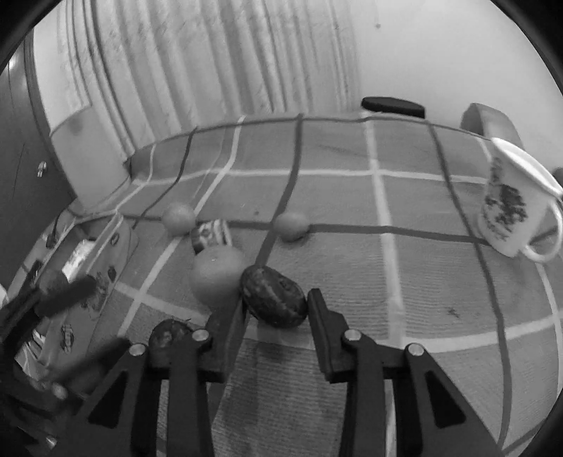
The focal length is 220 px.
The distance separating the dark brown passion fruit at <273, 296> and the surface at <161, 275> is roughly 14 centimeters.
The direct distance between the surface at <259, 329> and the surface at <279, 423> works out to 6 centimeters.
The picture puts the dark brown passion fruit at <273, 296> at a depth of 10 centimeters.
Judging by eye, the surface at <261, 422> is 9 centimeters from the camera.
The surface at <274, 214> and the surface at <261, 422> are 18 centimeters apart.
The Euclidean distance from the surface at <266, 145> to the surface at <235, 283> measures 24 centimeters.
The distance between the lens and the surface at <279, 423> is 9 centimeters.
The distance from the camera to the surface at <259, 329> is 14 centimeters.
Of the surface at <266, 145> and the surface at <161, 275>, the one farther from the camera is the surface at <266, 145>.
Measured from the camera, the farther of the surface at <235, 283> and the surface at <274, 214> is the surface at <274, 214>.
